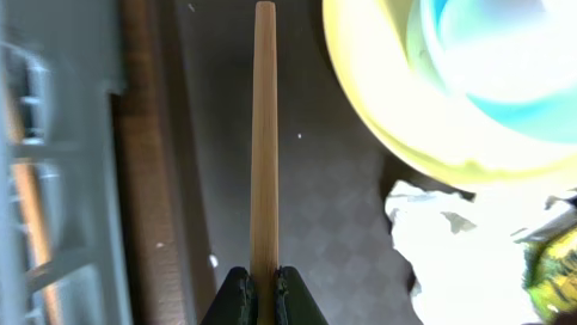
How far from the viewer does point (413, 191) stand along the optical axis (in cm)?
18.9

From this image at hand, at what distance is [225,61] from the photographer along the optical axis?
8.02 inches

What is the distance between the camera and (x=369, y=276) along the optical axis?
207 millimetres

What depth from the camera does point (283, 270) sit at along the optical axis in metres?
0.09

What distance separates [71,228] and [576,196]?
0.780 feet

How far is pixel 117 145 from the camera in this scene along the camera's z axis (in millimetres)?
197

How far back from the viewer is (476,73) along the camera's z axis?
0.604 ft

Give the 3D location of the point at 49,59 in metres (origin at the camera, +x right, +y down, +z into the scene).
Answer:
(-0.085, -0.037, 0.130)

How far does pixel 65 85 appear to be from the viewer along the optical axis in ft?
0.46

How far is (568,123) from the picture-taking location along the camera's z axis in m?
0.18

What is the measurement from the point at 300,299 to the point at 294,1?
0.17 m

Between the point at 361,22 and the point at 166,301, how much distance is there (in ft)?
0.58

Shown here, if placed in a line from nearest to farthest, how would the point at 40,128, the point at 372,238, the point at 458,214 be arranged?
the point at 40,128 < the point at 458,214 < the point at 372,238

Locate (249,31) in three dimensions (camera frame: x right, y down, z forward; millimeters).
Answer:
(-21, -70, 206)

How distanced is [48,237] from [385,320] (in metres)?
0.16

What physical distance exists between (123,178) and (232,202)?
58mm

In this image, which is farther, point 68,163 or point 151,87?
point 151,87

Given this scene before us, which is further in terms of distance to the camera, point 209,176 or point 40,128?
point 209,176

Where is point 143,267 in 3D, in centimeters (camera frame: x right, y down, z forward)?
(-7.5, 5.4, 19.6)

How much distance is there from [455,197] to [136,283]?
16.2cm

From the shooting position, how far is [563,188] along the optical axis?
0.655ft

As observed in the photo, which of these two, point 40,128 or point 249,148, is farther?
point 249,148

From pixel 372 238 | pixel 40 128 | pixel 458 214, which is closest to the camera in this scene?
pixel 40 128
